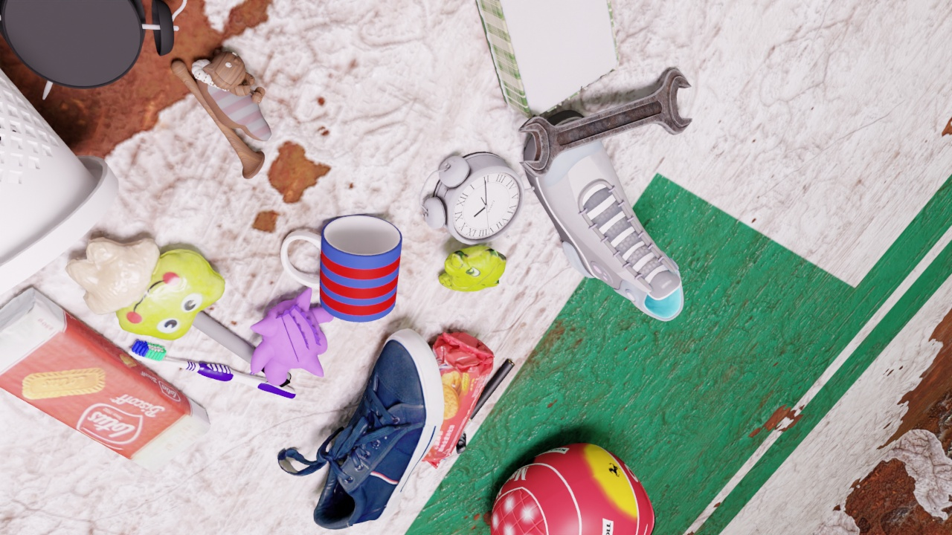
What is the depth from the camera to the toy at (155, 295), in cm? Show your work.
Edges: (68, 263), (216, 301)
Real span parallel to the image plane ~ 12.9 cm
Apparent span = sqrt((216 - 68)**2 + (301 - 263)**2) = 153 px
Focal length ~ 680 px
Depth = focal length * real span / apparent span = 680 * 12.9 / 153 = 57.3 cm
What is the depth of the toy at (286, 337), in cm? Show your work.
Edges: (281, 301), (281, 385)
Real span parallel to the image plane ~ 8.3 cm
Apparent span = 385 - 301 = 84 px
Depth = focal length * real span / apparent span = 680 * 8.3 / 84 = 67.2 cm
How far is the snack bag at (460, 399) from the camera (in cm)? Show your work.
Edges: (447, 332), (436, 467)
Real span parallel to the image plane ~ 16.5 cm
Apparent span = sqrt((447 - 436)**2 + (467 - 332)**2) = 135 px
Depth = focal length * real span / apparent span = 680 * 16.5 / 135 = 83.1 cm
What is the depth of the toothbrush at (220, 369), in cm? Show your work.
Edges: (130, 345), (295, 395)
Real span parallel to the image plane ~ 17.3 cm
Apparent span = sqrt((295 - 130)**2 + (395 - 345)**2) = 172 px
Depth = focal length * real span / apparent span = 680 * 17.3 / 172 = 68.4 cm
